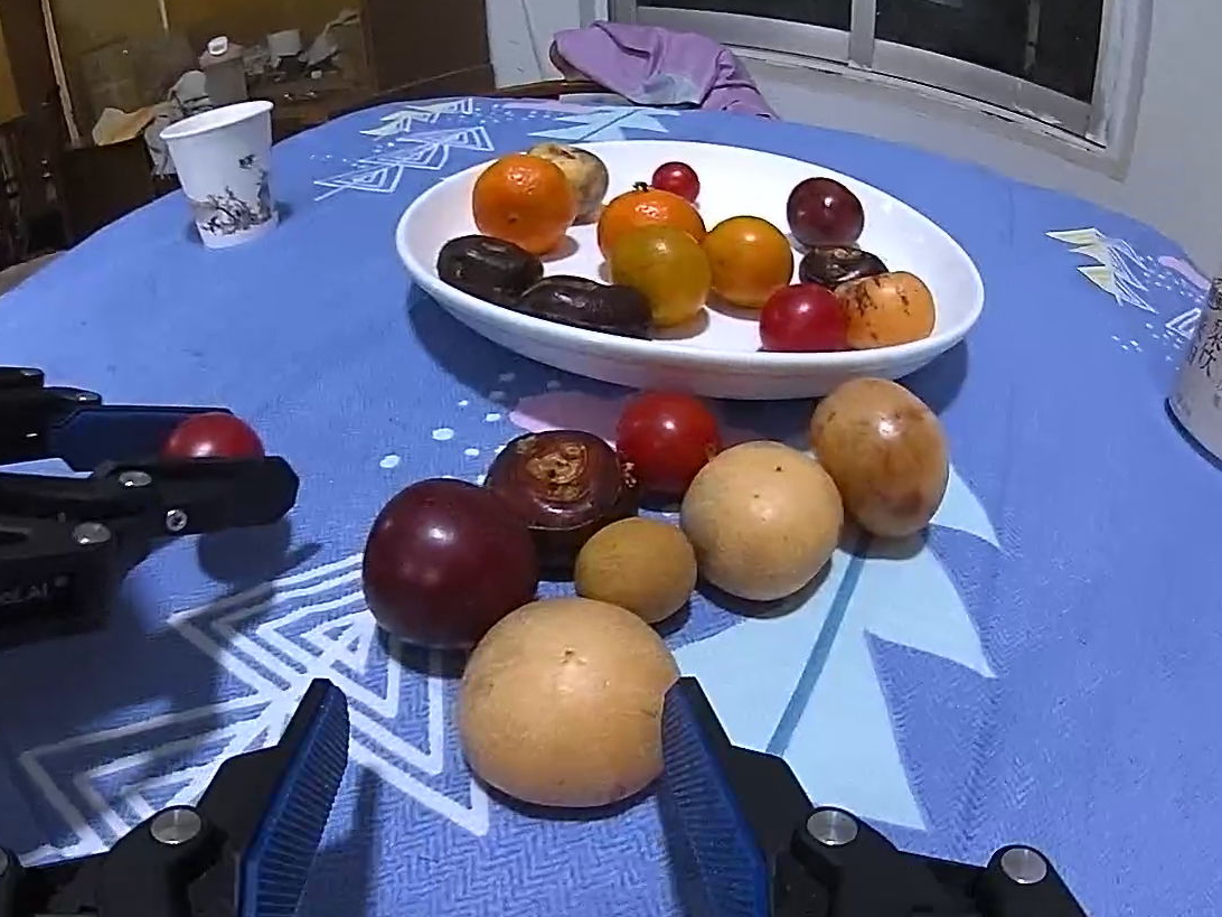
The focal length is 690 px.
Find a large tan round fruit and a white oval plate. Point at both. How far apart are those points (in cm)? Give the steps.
Large tan round fruit: pixel (562, 692), depth ≈ 12.3 cm
White oval plate: pixel (717, 358), depth ≈ 18.2 cm
Gap in the image plane ≈ 9.0 cm
Depth gap = 18.2 - 12.3 = 5.9 cm
Straight-line distance = sqrt(gap in the image plane^2 + depth gap^2) = sqrt(9.0^2 + 5.9^2) = 10.8 cm
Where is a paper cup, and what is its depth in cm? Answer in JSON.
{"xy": [221, 151], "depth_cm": 34.0}
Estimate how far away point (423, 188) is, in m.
0.42
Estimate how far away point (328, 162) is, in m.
0.51
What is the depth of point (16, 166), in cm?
135.7
